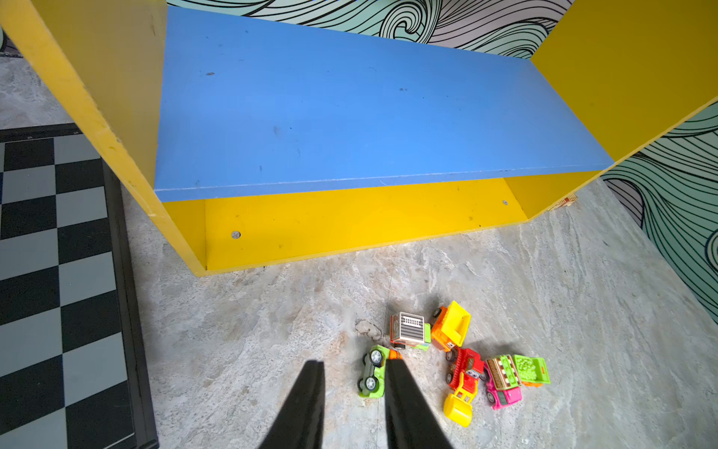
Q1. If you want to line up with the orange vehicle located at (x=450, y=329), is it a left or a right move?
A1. right

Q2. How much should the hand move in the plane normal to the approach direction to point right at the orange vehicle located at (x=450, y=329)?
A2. right: 11 cm and down: 13 cm

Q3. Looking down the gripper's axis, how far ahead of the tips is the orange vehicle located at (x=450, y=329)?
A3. around 14 cm

